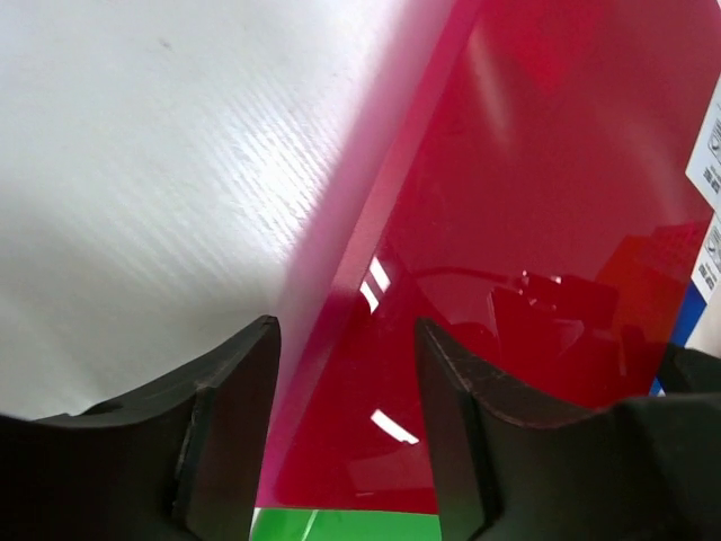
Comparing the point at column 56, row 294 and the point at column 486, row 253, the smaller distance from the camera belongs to the point at column 56, row 294.
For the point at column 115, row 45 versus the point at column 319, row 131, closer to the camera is the point at column 115, row 45.
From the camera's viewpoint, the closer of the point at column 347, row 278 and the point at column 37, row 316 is the point at column 37, row 316.
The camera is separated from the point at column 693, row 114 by 25.4cm.
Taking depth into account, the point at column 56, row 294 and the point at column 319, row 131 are 9.2cm apart.
